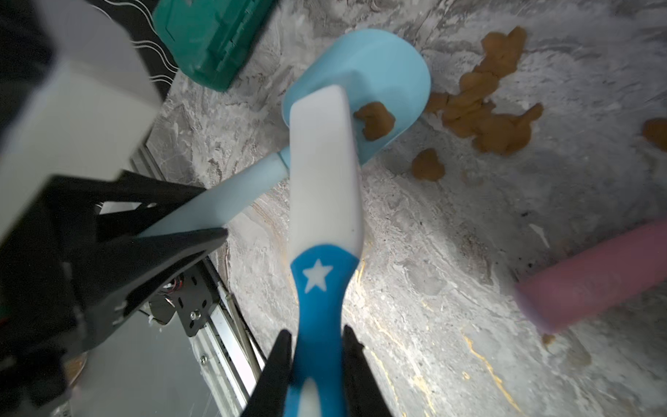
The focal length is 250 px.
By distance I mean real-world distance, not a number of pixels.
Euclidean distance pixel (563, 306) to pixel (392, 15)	23.8 cm
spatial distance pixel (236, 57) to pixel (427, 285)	32.5 cm
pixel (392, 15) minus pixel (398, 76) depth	8.2 cm
